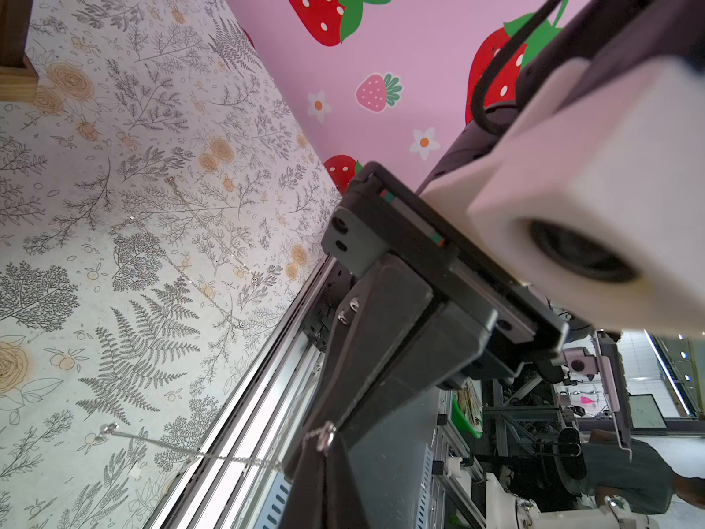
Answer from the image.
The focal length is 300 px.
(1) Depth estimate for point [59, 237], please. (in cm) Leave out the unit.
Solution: 26
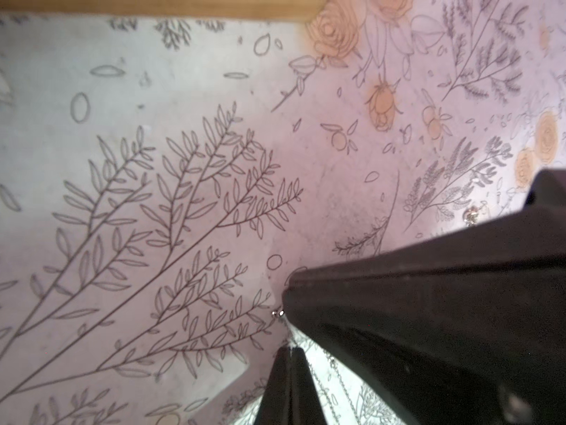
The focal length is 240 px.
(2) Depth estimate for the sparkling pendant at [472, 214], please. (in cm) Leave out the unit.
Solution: 14
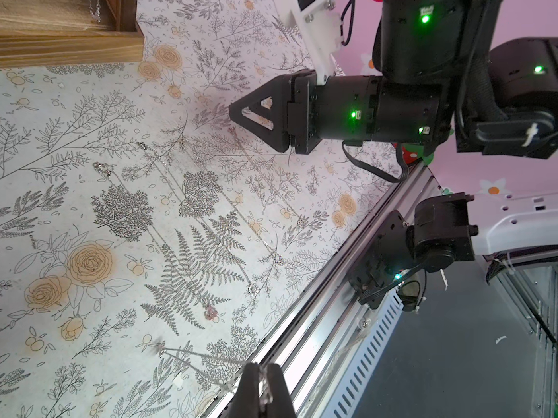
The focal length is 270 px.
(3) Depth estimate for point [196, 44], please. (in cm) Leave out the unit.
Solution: 41
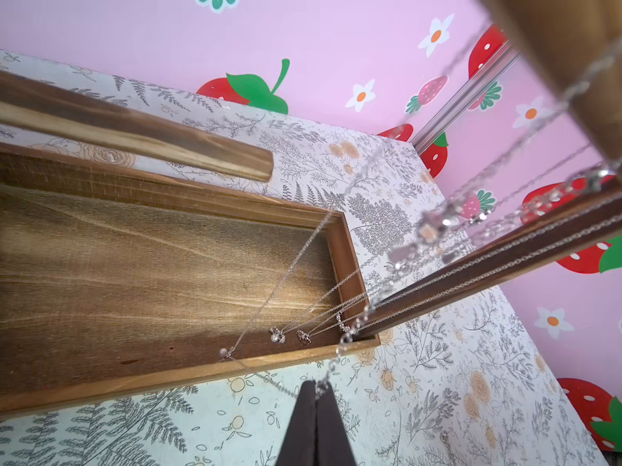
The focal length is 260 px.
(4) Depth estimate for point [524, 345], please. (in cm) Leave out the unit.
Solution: 45
